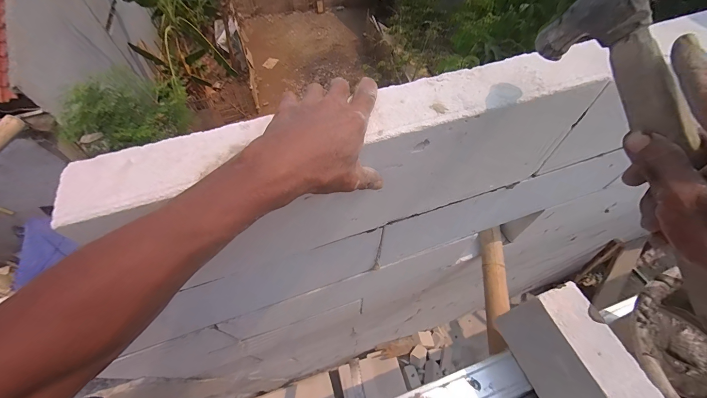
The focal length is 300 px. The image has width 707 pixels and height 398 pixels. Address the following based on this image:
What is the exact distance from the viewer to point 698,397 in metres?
0.502

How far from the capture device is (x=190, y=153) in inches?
11.91

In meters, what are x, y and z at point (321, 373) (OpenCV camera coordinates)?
(-0.217, 1.175, 2.033)

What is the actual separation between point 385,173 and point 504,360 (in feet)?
1.696

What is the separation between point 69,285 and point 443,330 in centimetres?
260.0

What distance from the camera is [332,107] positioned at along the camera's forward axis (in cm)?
28.5

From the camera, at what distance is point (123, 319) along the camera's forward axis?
19.7cm

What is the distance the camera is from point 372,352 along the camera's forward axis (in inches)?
80.85

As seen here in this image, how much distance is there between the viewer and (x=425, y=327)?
2.309 metres

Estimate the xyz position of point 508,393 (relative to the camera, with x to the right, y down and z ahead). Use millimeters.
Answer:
(302, 380, 590)

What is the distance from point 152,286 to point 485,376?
64.2 centimetres

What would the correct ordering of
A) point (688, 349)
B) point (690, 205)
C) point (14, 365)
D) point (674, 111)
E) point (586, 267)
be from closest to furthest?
point (14, 365), point (690, 205), point (674, 111), point (688, 349), point (586, 267)

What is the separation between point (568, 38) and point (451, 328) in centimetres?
255.0

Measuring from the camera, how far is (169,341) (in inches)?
22.74

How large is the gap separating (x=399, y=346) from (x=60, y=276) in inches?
87.70

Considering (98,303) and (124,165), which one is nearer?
(98,303)

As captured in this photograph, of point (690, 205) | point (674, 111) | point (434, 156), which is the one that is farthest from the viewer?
point (434, 156)

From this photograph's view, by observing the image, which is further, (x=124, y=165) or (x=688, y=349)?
(x=688, y=349)

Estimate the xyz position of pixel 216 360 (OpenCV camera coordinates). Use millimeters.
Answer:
(-374, 442, 828)

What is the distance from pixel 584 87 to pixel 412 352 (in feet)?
7.225

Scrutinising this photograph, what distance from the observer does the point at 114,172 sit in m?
0.284

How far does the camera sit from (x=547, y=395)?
570 millimetres
